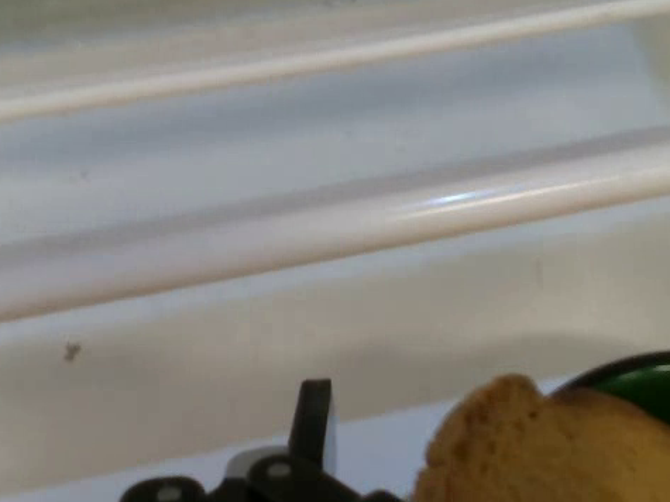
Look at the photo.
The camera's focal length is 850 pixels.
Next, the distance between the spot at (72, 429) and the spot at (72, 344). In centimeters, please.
3.3 centimeters
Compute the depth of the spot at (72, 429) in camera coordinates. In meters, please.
0.312 meters
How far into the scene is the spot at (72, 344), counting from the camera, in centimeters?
32.8 centimeters
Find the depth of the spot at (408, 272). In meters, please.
0.339 meters
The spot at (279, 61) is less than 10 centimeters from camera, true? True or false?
false
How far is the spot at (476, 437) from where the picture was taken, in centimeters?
21.7 centimeters
